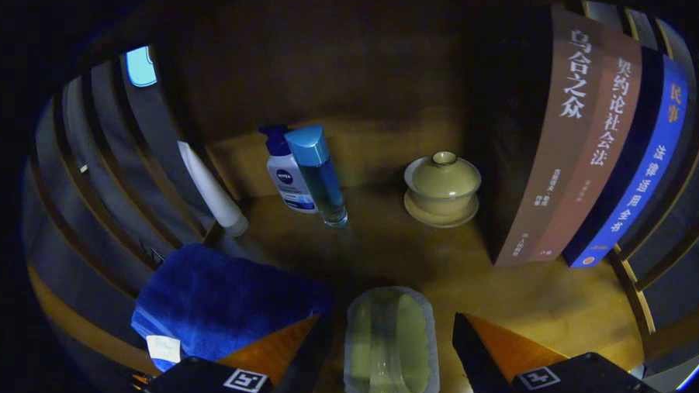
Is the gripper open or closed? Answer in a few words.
It is open
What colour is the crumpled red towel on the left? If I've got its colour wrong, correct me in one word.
Blue
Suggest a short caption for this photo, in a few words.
Books, bottles and a lidded bowl on wood
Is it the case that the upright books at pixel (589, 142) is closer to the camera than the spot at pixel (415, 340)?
Yes
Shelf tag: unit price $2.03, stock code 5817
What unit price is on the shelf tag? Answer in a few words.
$2.03
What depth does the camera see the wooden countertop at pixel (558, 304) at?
16cm
